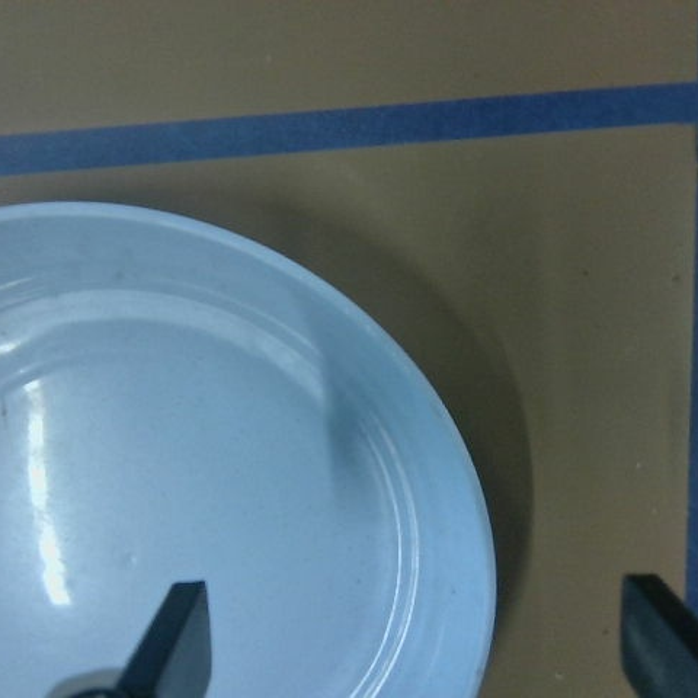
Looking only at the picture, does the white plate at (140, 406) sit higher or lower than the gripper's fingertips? Higher
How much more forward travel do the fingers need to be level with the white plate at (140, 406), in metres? 0.028
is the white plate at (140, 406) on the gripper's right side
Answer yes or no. No
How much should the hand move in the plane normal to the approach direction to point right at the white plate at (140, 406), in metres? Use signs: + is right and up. -0.072, 0.039
